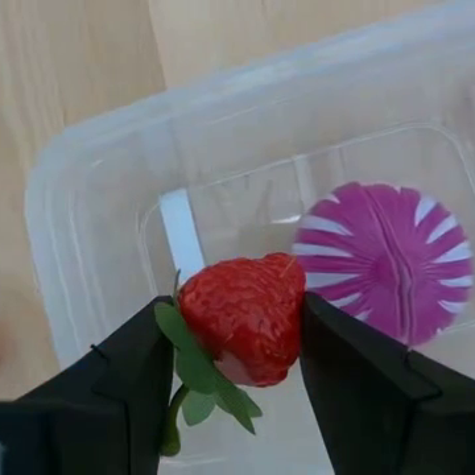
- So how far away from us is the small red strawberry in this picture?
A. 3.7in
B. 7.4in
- A. 3.7in
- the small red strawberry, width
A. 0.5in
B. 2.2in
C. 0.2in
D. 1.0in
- D. 1.0in
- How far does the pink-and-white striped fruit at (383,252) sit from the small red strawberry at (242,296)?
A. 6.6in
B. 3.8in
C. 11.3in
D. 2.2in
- D. 2.2in
